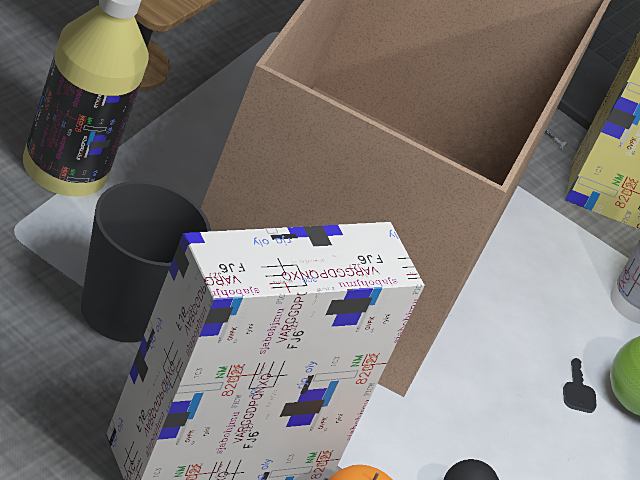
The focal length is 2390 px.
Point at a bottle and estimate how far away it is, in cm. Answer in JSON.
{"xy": [87, 100], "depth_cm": 181.4}
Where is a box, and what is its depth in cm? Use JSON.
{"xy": [263, 352], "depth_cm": 160.4}
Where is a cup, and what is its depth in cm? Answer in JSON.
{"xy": [124, 275], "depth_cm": 172.7}
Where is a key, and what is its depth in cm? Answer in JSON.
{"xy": [579, 391], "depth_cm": 189.7}
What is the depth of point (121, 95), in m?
1.819
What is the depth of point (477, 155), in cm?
205.3
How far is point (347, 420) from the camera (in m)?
1.701
